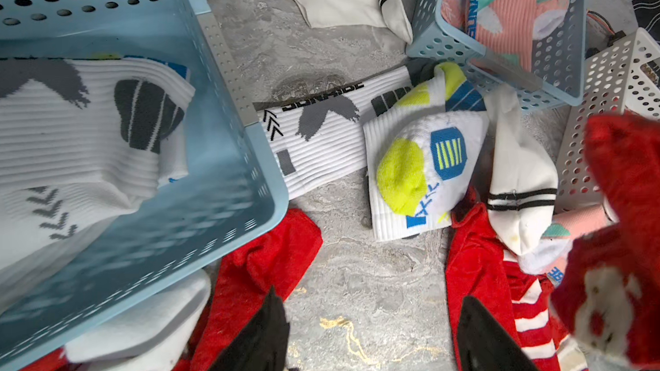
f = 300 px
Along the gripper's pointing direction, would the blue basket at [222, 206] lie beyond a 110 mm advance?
yes

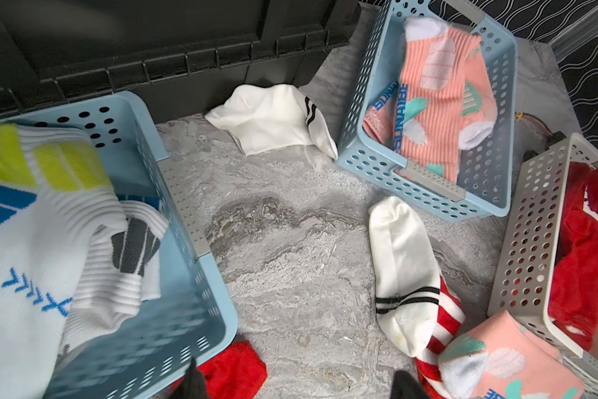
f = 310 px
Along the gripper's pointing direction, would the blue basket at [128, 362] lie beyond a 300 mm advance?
no

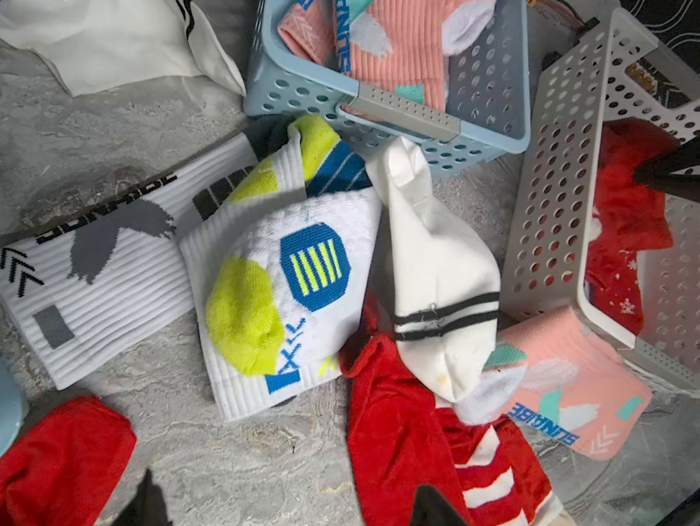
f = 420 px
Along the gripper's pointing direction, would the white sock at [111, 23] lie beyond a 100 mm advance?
yes

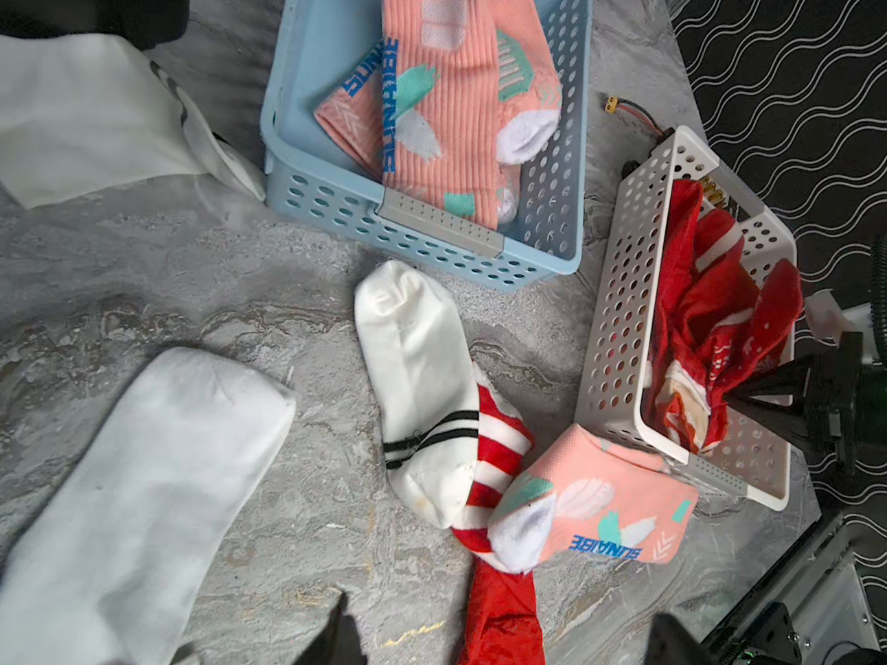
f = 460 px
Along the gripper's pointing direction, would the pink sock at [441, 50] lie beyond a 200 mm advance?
yes

